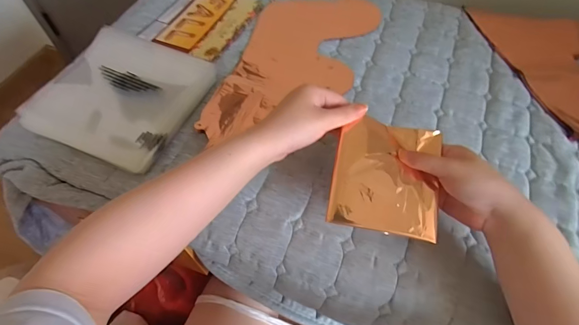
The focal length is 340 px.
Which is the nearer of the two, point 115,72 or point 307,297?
point 307,297

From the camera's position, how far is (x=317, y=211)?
0.429m

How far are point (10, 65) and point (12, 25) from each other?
17.6 cm

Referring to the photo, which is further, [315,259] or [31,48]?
[31,48]

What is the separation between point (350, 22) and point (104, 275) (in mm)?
568

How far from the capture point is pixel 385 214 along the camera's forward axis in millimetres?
378

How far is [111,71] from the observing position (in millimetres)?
544

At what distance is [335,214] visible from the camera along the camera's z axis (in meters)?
0.388

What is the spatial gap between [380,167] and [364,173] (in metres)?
0.019

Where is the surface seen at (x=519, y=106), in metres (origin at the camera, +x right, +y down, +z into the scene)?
(0.353, -0.085, 0.517)

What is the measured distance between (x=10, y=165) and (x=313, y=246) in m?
0.459

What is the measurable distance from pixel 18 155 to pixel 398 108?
0.578 meters

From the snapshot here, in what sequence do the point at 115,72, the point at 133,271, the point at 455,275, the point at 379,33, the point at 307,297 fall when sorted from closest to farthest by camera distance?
1. the point at 133,271
2. the point at 455,275
3. the point at 307,297
4. the point at 115,72
5. the point at 379,33

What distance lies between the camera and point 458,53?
1.916 ft

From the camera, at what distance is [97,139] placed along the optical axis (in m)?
0.483

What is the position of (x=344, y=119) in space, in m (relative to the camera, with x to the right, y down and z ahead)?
(0.063, -0.049, 0.387)

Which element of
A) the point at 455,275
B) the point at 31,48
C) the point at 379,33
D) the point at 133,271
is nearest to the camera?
the point at 133,271

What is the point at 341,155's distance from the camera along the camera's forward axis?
1.293 feet

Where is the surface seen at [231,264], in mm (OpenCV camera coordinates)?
(-77, 136, 448)

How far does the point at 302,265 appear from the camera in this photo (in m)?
0.404

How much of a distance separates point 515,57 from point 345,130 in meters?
0.383

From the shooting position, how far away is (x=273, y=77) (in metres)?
0.567

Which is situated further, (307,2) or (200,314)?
(307,2)
